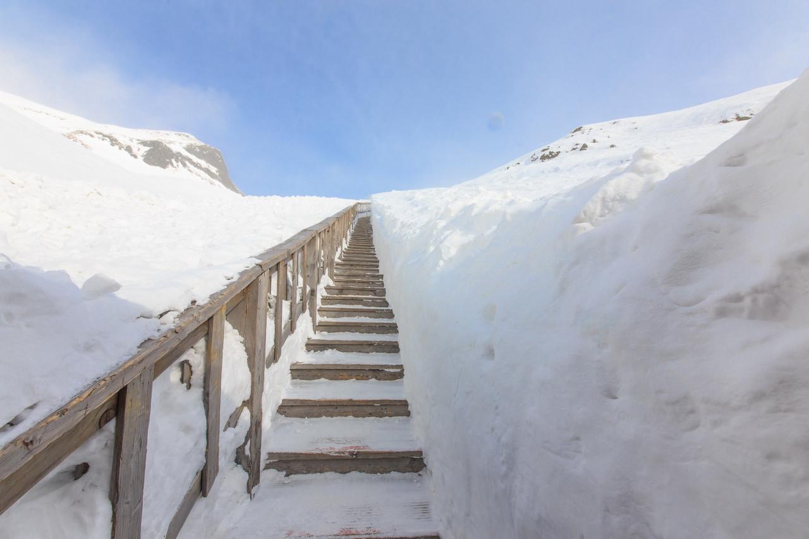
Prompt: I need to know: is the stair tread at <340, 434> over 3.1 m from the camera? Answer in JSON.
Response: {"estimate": false}

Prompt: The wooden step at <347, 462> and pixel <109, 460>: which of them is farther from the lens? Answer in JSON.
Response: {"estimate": "wooden step at <347, 462>"}

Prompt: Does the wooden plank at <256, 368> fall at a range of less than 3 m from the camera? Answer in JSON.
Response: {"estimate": true}

